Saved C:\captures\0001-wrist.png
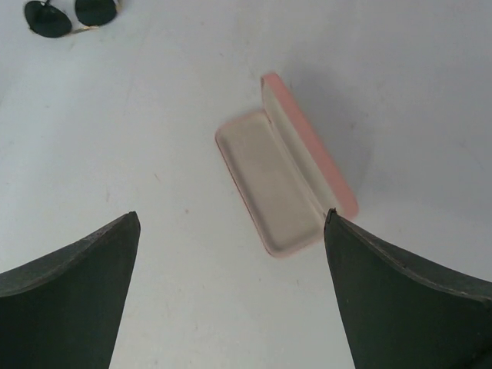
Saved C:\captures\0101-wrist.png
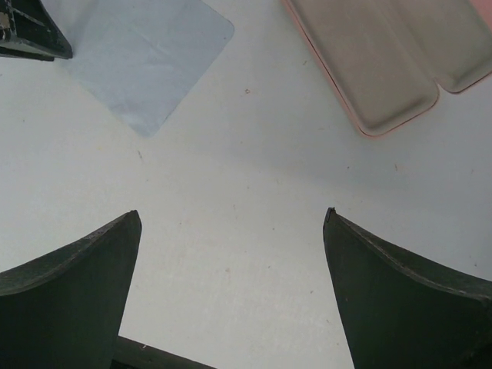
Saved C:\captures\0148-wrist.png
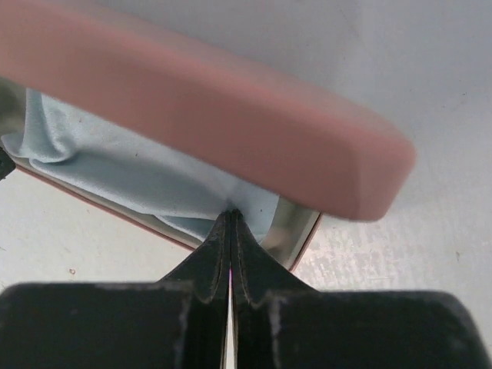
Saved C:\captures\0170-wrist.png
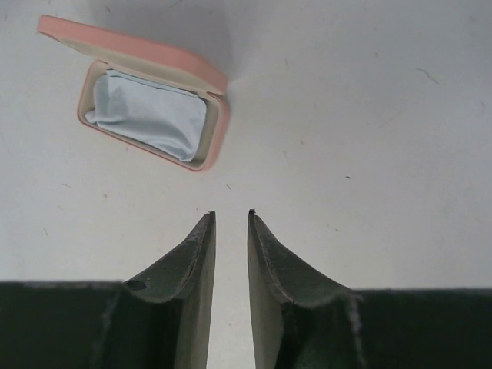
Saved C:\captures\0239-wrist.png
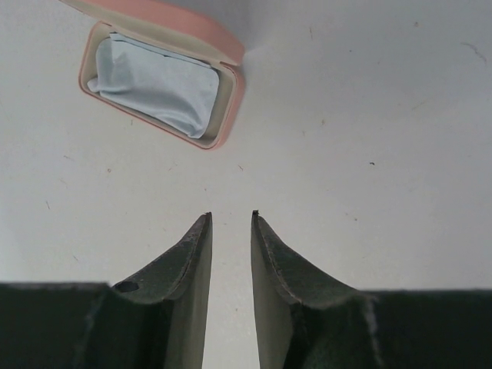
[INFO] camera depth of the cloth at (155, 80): 0.292 metres
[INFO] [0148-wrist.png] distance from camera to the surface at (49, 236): 0.188 metres
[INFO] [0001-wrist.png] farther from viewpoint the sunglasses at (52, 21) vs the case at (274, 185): The sunglasses
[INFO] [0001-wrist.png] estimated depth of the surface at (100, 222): 0.392 metres
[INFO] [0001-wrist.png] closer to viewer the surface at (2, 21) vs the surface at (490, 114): The surface at (490, 114)
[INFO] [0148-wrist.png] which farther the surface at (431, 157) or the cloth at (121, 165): The cloth at (121, 165)
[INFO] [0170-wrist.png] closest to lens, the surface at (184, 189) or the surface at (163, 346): The surface at (163, 346)
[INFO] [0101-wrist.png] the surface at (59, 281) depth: 0.078 metres
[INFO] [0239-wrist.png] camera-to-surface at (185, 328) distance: 0.065 metres
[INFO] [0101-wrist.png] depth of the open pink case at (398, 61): 0.287 metres
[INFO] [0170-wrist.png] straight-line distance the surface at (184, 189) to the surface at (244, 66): 0.125 metres
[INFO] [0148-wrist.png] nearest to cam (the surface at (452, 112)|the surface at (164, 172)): The surface at (452, 112)
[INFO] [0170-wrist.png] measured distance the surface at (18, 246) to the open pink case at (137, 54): 0.322 metres
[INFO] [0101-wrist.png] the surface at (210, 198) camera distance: 0.300 metres
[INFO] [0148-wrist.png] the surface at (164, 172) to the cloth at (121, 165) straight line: 0.021 metres
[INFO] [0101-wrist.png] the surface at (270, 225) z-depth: 0.293 metres
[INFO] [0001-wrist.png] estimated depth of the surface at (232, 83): 0.421 metres
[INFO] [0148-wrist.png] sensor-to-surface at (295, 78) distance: 0.127 metres
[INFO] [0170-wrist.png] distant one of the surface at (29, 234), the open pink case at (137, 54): The surface at (29, 234)
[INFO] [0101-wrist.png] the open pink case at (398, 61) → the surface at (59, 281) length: 0.302 metres
